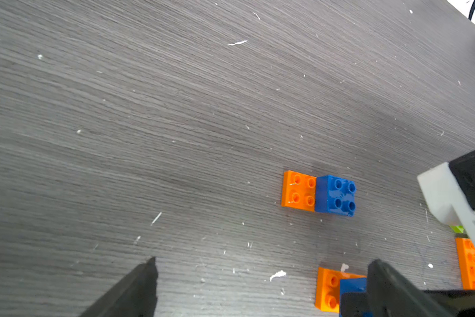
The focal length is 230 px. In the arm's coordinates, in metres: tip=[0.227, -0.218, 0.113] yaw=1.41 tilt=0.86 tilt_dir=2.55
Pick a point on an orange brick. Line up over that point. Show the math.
Orange brick: at (328, 293)
Where the gripper would land: (201, 251)
Error right in the picture ≈ 0.117 m
Error up in the picture ≈ -0.039 m
Picture right, in the arm's axes = (cos(yaw), sin(yaw)) = (cos(1.41), sin(1.41)) = (0.160, 0.987)
Picture up, in the arm's axes = (-sin(yaw), cos(yaw)) = (-0.987, 0.160)
Move = error right × picture right + error up × picture up = 0.117 × (0.160, 0.987) + (-0.039) × (-0.987, 0.160) = (0.057, 0.109) m
Target = tip + move = (0.227, -0.218) + (0.057, 0.109) = (0.284, -0.109) m
Length of the move = √(0.057² + 0.109²) = 0.123 m
Lined up before moving (within 0.02 m)? 0.123 ≥ 0.02, so no
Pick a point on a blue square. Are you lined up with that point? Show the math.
Blue square: at (335, 190)
Where the gripper would land: (201, 251)
Error right in the picture ≈ 0.113 m
Error up in the picture ≈ 0.047 m
Picture right, in the arm's axes = (cos(yaw), sin(yaw)) = (cos(1.41), sin(1.41)) = (0.160, 0.987)
Picture up, in the arm's axes = (-sin(yaw), cos(yaw)) = (-0.987, 0.160)
Move = error right × picture right + error up × picture up = 0.113 × (0.160, 0.987) + 0.047 × (-0.987, 0.160) = (-0.028, 0.119) m
Target = tip + move = (0.227, -0.218) + (-0.028, 0.119) = (0.199, -0.099) m
Length of the move = √((-0.028)² + 0.119²) = 0.122 m
Lined up (within 0.02 m)? 0.122 ≥ 0.02, so no
